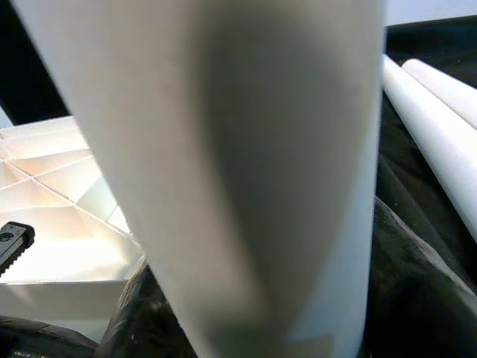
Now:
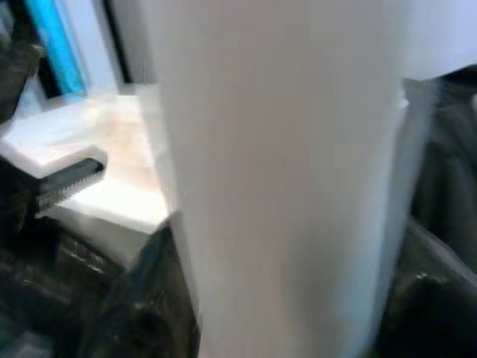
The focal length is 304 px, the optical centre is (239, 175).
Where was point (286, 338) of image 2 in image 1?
out of view
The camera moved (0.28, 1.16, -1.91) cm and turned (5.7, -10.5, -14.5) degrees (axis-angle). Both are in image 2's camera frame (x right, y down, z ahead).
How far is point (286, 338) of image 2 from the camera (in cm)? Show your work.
Match in image 1: out of view, so can't triangulate
Depth by eye ≈ 5.9 cm
